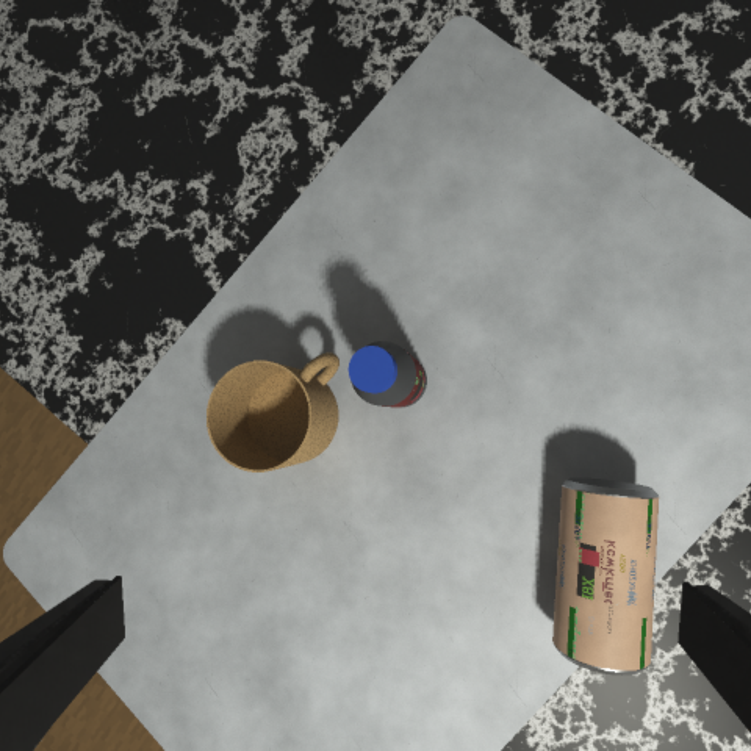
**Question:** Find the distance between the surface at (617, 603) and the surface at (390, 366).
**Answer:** 216 mm

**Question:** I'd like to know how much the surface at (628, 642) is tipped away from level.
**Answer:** 20°

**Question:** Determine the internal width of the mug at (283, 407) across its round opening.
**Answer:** 79 mm

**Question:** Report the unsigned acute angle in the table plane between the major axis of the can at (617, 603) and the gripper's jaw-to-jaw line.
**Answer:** 86°

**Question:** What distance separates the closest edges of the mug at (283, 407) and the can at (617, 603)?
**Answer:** 186 mm

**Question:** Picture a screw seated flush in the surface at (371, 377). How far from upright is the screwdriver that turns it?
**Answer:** 0°

